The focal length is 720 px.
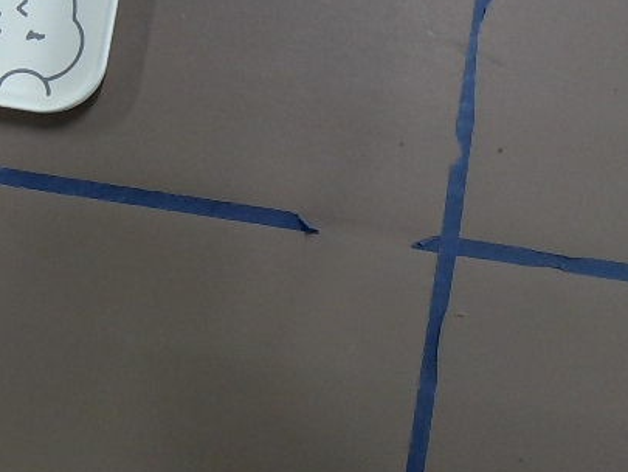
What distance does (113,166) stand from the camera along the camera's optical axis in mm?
402

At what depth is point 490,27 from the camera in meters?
0.412

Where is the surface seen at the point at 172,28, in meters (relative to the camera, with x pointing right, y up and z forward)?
(-0.081, 0.120, 0.406)

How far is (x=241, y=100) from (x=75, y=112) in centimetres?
9.6

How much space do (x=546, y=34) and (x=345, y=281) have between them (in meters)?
0.182

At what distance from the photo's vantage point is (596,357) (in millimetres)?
408

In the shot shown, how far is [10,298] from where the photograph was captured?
1.306 feet

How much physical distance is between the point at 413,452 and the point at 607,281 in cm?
14.3

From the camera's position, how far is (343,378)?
0.403 meters

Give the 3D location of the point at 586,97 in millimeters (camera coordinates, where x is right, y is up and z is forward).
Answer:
(154, 79, 412)

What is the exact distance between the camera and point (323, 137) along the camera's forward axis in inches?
16.01

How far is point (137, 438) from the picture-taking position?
39.9 centimetres

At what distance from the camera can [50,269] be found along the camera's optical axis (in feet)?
1.310

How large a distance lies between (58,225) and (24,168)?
0.039 meters

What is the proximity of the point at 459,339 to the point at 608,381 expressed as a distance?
0.084 metres

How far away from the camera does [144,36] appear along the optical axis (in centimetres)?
40.5

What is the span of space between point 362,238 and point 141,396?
0.497 feet

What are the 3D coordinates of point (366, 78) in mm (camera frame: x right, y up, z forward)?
(30, 90, 408)
